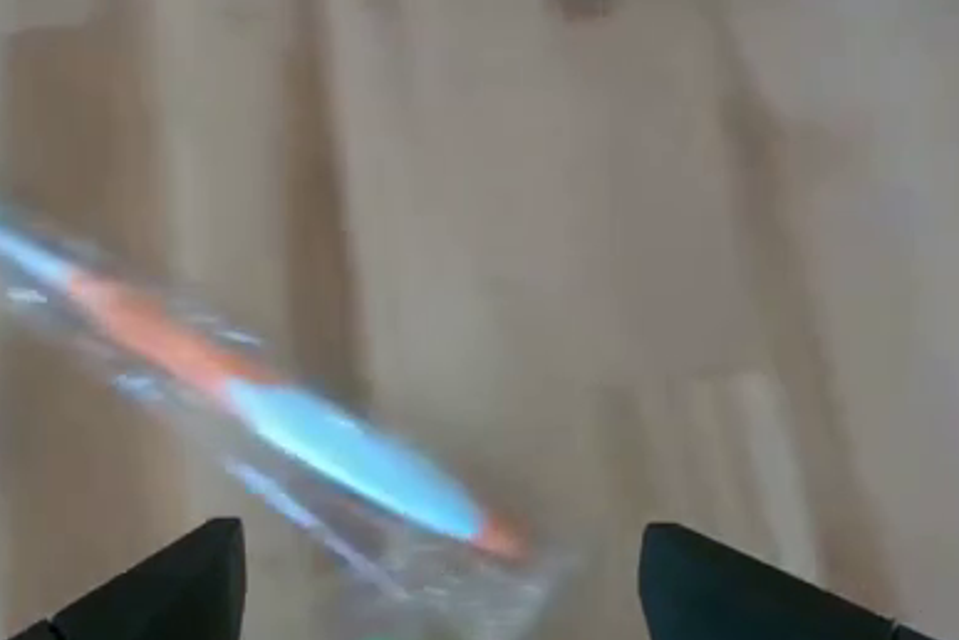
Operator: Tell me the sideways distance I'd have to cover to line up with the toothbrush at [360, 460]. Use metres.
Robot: 0.012 metres left, more or less.
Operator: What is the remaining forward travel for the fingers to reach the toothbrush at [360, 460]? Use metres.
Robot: 0.064 metres in the pointing direction.
